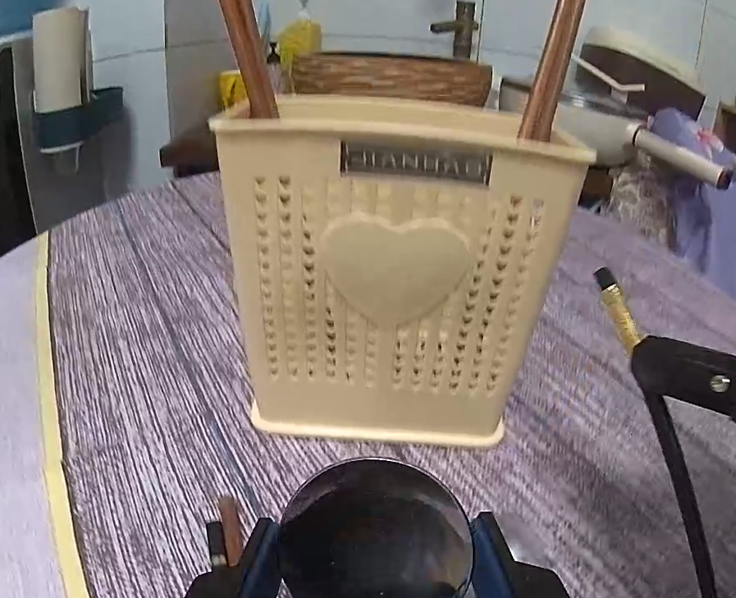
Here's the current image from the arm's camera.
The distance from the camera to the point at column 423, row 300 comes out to 0.20 m.
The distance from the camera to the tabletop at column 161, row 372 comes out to 0.28 m.
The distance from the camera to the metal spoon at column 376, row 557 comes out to 0.10 m.
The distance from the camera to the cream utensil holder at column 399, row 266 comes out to 0.19 m.
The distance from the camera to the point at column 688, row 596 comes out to 0.17 m.
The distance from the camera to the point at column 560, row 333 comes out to 0.34 m.
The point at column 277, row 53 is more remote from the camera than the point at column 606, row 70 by 0.15 m.
